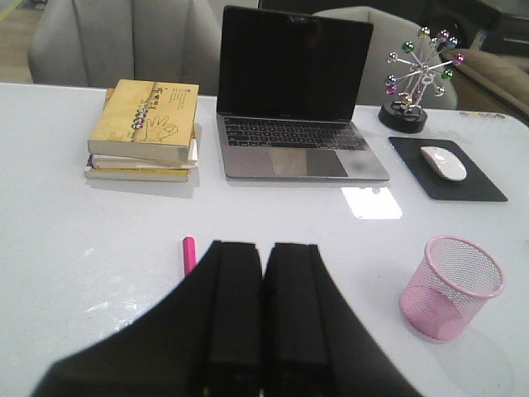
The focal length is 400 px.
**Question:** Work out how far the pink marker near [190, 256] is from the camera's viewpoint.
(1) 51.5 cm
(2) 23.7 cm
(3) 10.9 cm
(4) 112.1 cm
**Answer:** (1) 51.5 cm

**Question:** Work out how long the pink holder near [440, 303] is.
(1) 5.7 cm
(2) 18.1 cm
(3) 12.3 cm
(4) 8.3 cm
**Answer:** (3) 12.3 cm

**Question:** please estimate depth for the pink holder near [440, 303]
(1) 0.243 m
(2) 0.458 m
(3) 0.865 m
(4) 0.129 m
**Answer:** (2) 0.458 m

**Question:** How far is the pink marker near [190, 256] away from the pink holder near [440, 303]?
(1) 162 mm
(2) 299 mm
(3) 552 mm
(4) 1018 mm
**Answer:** (2) 299 mm

